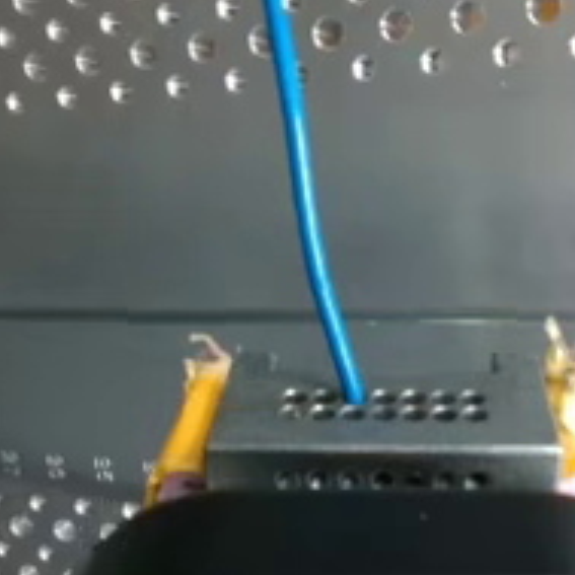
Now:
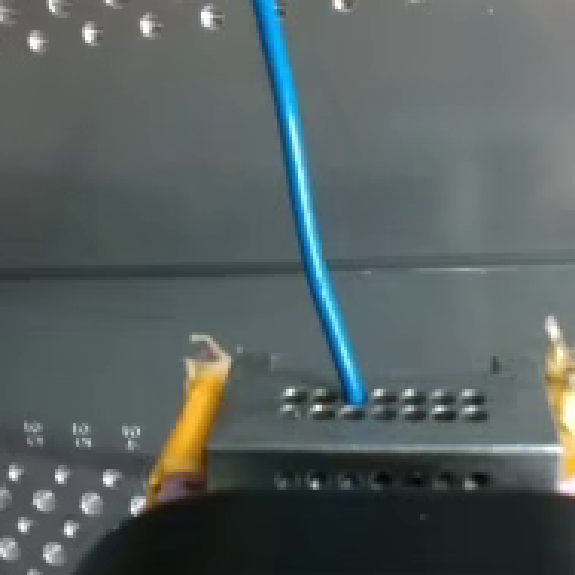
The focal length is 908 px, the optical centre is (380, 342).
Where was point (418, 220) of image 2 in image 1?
[432, 274]
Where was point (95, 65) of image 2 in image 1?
[121, 120]
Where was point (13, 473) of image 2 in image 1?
[35, 503]
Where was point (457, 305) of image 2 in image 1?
[469, 355]
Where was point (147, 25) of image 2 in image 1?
[173, 86]
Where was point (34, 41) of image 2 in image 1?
[63, 96]
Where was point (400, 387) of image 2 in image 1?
on the gripper
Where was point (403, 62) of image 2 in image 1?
[419, 125]
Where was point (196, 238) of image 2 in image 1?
[217, 285]
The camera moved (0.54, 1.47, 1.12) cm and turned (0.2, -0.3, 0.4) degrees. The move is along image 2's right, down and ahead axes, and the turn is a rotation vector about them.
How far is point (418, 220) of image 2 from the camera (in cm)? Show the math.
Match in image 1: (432, 274)
Lens distortion: small
With the camera's turn undone = (432, 274) rotated by (-0.2, 0.3, -0.4) degrees = (436, 277)
Disparity in y = 277 - 220 = 57 px
Pixels from centre = 277 - 342 = -65 px
Depth = (focal length · move down - pixels from centre · move ahead) / disparity = (908 · 1.47 - (-65) · 1.12) / 57 = (1334.76 - (-72.8)) / 57 = 1407.56 / 57 = 24.7 cm
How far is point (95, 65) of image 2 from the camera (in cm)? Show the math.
Match in image 1: (121, 120)
Lens distortion: small
With the camera's turn undone = (121, 120) rotated by (-0.2, 0.3, -0.4) degrees = (125, 125)
Disparity in y = 125 - 65 = 60 px
Pixels from centre = 125 - 342 = -217 px
Depth = (focal length · move down - pixels from centre · move ahead) / disparity = (908 · 1.47 - (-217) · 1.12) / 60 = (1334.76 - (-243.04)) / 60 = 1577.8 / 60 = 26.3 cm
